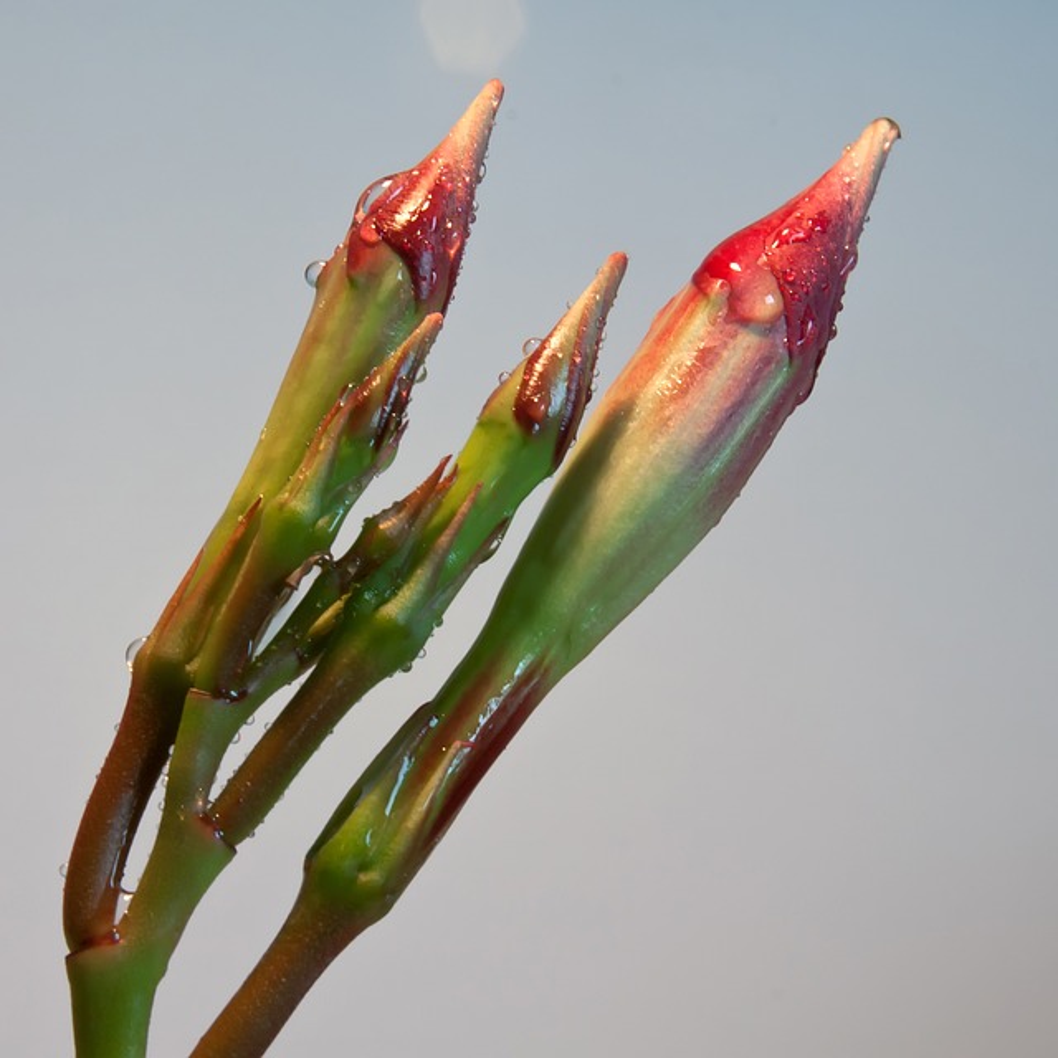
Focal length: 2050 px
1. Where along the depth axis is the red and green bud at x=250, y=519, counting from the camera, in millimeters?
111 millimeters
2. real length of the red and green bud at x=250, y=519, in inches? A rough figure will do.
2 inches
